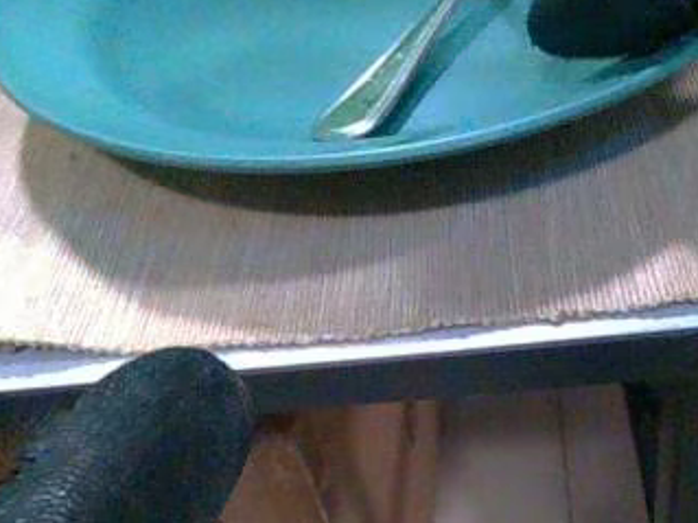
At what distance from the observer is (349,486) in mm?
510

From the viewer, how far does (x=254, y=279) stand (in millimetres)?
202

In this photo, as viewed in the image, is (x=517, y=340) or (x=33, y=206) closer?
(x=517, y=340)

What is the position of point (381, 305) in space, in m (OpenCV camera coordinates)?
(0.007, 0.009, 0.189)

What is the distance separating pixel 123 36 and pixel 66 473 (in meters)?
0.222

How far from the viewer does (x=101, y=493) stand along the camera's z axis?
69 mm

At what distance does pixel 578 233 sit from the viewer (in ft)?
0.629

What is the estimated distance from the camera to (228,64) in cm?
26.4

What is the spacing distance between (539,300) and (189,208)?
90mm

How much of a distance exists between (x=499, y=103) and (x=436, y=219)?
0.040 meters

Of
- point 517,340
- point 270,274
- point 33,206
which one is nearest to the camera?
point 517,340

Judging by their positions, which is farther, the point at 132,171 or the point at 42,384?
the point at 132,171

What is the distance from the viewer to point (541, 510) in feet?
2.720

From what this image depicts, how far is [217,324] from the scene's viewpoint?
195 mm

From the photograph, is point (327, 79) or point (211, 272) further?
point (327, 79)

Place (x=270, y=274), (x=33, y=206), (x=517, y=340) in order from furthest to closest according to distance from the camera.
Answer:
1. (x=33, y=206)
2. (x=270, y=274)
3. (x=517, y=340)

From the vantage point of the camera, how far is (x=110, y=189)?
235 mm

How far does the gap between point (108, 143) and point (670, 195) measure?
121 millimetres

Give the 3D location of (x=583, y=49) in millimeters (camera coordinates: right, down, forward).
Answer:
(55, -50, 208)

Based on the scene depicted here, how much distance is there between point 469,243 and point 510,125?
35mm

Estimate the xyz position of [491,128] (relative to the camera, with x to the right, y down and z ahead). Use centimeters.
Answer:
(2.7, -2.5, 17.0)

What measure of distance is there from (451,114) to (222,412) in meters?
0.148

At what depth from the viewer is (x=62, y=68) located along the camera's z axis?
247mm
